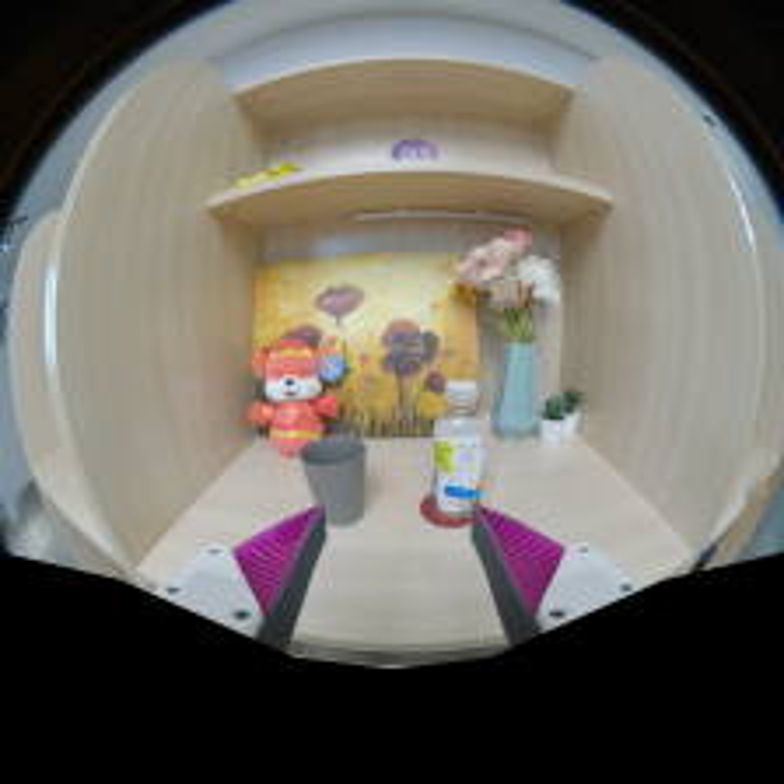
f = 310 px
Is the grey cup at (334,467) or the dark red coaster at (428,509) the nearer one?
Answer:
grey cup
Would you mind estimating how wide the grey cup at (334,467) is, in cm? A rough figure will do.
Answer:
6
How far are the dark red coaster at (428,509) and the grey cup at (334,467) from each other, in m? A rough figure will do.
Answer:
0.16
